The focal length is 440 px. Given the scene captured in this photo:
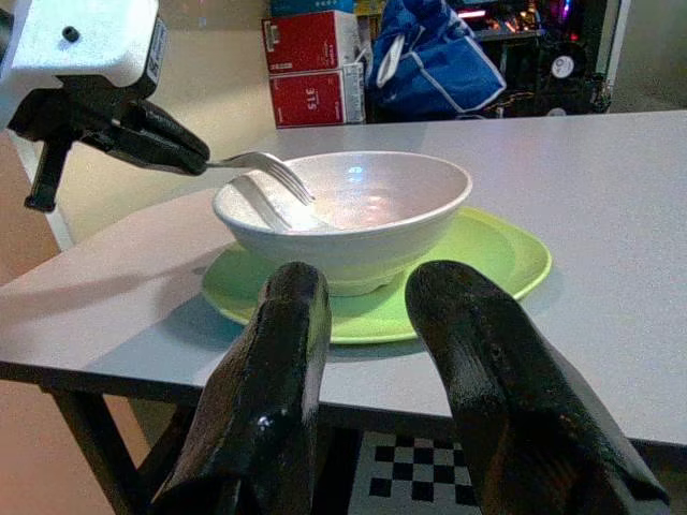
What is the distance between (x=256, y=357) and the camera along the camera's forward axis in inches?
2.57

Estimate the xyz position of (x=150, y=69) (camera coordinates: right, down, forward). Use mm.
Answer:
(-74, -71, 168)

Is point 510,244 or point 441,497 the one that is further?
point 441,497

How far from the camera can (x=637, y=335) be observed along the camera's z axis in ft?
0.731

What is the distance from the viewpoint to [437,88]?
0.869 m

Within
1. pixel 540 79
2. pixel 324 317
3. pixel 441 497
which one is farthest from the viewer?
pixel 540 79

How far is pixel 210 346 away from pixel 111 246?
0.730 ft

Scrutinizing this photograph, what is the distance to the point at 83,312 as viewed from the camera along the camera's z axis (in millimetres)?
306

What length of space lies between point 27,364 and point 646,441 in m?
0.318

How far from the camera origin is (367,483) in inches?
28.01

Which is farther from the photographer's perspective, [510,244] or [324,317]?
[510,244]

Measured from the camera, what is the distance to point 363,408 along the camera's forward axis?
0.653ft

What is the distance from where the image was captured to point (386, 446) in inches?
29.93

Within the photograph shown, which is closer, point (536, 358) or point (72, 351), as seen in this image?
point (536, 358)

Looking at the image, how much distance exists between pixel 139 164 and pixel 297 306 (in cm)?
21.0

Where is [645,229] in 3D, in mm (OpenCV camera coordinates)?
(227, -19, 327)

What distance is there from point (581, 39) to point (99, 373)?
50.99 inches

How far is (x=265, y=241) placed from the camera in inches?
8.53

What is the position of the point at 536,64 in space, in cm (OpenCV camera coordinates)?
(44.3, -43.5, 100.0)

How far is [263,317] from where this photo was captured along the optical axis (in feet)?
0.252

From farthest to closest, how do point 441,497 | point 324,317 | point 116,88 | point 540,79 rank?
point 540,79 > point 441,497 > point 116,88 > point 324,317

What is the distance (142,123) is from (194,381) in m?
0.141

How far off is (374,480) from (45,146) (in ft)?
2.257
